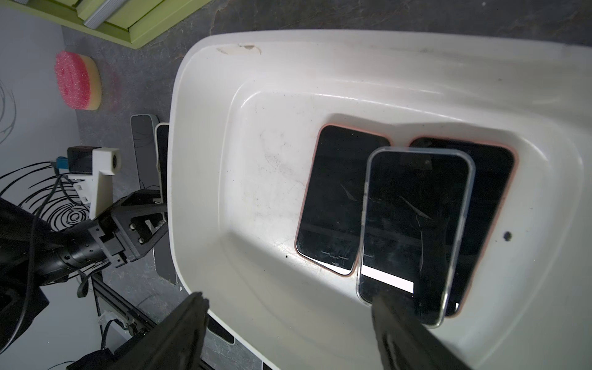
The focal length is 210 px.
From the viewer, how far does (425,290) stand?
0.186 m

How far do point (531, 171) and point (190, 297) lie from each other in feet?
0.785

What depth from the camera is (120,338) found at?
56.4cm

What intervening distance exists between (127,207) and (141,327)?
41.7 cm

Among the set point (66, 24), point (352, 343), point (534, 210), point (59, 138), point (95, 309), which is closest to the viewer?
point (534, 210)

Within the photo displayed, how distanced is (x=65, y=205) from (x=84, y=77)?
1.191ft

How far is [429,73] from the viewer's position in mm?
144

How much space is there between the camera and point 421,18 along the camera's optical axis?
0.566 ft

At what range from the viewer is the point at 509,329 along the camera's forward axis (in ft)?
0.554

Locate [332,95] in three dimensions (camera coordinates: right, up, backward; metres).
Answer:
(0.043, 0.085, -0.212)

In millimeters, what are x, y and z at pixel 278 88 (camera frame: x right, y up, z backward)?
(-13, 103, -239)

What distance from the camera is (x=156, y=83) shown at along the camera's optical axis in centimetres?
34.6

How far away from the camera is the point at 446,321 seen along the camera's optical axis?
7.91 inches

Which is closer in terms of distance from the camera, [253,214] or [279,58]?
[279,58]

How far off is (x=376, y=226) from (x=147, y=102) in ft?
1.352

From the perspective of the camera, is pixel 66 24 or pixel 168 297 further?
pixel 168 297

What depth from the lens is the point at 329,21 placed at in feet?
0.675
